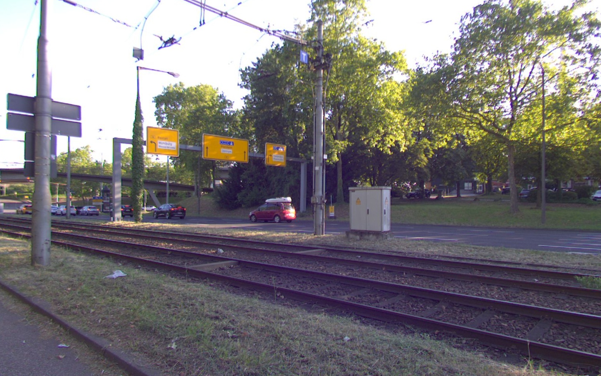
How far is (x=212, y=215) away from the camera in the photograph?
169ft

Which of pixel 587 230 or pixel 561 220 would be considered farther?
pixel 561 220

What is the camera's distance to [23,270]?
7.91 m

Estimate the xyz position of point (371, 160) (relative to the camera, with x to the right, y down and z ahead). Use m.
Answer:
(7.81, -2.87, 42.78)

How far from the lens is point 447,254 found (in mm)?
10312

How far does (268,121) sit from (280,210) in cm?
1786

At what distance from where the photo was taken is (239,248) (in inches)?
487

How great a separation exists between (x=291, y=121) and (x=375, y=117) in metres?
9.18

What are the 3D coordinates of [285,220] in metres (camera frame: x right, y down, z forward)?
(-1.18, 2.53, 31.35)

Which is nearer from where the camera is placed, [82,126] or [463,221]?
[82,126]

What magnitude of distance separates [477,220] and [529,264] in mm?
20658

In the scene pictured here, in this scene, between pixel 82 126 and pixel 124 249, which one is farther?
pixel 124 249

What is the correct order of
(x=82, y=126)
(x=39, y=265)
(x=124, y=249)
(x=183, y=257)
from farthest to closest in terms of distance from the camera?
(x=124, y=249), (x=183, y=257), (x=82, y=126), (x=39, y=265)

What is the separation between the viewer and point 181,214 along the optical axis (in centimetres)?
4137

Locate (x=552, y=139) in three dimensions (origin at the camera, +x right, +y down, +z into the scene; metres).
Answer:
(19.77, -3.69, 30.11)

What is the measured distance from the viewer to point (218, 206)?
5469cm

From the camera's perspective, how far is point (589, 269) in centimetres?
794

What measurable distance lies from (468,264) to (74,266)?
8.60 metres

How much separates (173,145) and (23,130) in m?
22.3

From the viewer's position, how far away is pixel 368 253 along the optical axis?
11569 millimetres

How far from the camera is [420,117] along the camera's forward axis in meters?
29.8

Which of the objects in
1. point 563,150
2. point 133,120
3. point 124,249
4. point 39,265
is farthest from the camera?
point 563,150

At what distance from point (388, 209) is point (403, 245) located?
1.67 metres
